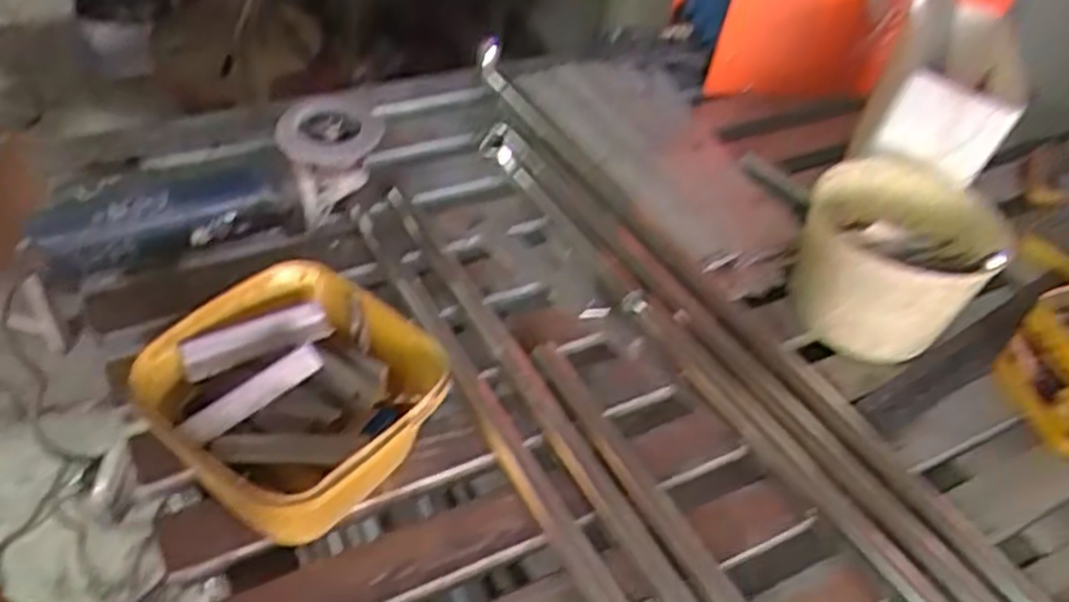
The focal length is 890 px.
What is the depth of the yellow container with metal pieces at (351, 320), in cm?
63.3
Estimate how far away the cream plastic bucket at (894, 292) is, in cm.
78.5
